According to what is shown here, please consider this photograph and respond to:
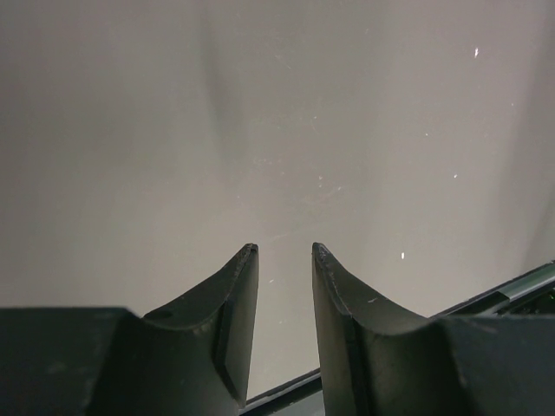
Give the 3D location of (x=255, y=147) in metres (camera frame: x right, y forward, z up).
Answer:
(-0.017, 0.217, 0.039)

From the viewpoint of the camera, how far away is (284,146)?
0.225 metres

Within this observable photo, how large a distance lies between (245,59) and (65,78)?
9.1cm

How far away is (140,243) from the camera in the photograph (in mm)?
213

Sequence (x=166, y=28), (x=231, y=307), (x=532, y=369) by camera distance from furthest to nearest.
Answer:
(x=166, y=28), (x=231, y=307), (x=532, y=369)

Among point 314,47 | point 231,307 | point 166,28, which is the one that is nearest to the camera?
point 231,307

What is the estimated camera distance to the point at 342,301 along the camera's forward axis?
85mm

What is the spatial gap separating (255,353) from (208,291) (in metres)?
0.243

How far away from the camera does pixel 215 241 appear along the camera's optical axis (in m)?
0.236

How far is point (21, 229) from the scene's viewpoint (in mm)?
181

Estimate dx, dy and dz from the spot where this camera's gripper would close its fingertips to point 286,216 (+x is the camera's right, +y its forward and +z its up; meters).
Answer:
(0.003, 0.103, 0.013)

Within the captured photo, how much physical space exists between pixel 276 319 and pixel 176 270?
0.109 m

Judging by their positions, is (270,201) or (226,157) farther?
(270,201)

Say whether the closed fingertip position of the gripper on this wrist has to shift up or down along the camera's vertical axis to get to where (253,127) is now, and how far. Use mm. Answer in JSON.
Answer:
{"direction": "up", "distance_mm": 69}

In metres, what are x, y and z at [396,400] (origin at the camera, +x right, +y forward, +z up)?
(0.015, 0.045, -0.026)

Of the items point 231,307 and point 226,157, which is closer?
point 231,307

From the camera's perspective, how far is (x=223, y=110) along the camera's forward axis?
19.8 cm

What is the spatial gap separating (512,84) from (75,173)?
1.127ft

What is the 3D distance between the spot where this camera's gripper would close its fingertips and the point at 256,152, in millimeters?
90

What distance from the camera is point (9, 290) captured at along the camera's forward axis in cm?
19.3

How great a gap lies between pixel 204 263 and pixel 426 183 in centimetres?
20.4

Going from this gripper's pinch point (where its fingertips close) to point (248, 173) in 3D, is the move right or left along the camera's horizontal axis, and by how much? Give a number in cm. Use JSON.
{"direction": "left", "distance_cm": 2.3}

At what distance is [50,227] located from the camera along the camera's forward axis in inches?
7.37

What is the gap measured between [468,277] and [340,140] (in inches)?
11.35

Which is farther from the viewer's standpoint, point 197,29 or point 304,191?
point 304,191

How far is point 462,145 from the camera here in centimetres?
30.0

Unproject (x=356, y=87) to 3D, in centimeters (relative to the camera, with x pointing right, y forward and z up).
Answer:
(5.1, 22.8, 8.2)
